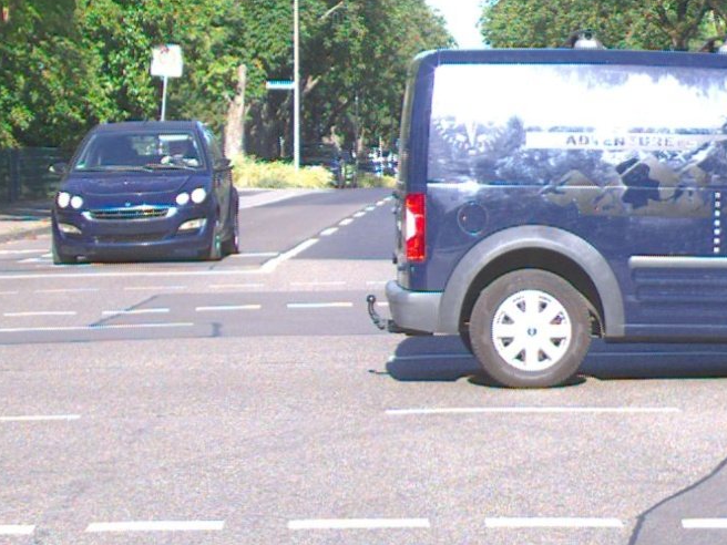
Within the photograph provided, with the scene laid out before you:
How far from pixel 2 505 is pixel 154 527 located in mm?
1076

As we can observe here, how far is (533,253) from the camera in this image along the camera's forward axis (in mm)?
19927

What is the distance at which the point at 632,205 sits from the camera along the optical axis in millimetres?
19915

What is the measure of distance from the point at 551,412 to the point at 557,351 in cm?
129

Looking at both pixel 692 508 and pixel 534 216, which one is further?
pixel 534 216

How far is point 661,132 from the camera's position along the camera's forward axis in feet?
65.4

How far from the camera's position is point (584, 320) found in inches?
789

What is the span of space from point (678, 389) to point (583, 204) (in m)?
1.09

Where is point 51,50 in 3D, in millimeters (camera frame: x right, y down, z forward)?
(-5516, -3905, 67568)

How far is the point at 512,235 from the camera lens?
19.8m

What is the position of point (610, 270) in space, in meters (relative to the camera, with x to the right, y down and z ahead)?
(1.30, -0.01, 19.95)

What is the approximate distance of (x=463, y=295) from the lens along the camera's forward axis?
65.5 feet

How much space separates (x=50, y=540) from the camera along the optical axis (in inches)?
523

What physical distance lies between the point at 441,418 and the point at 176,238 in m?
20.0

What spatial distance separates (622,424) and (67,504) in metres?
4.18

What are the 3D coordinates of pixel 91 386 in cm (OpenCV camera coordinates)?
(-146, 60, 2059)

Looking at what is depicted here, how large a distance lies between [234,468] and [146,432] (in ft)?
7.03

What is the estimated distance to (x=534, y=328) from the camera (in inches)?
785

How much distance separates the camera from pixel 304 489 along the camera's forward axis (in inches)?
580
